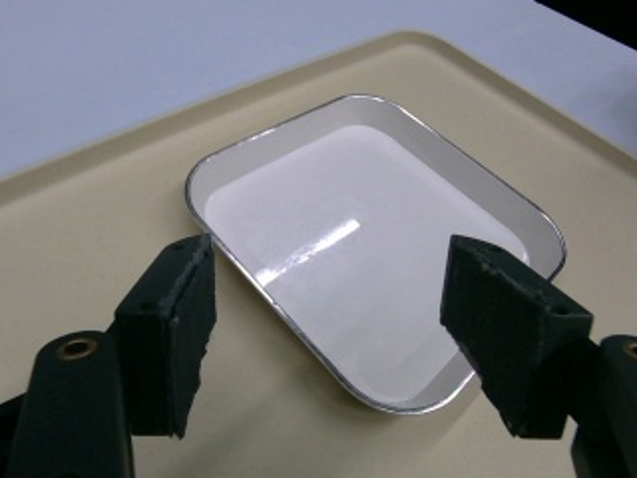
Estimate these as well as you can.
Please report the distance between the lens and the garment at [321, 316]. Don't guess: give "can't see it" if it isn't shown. can't see it
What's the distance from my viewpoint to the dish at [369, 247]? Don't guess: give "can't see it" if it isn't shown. Around 22.6cm.
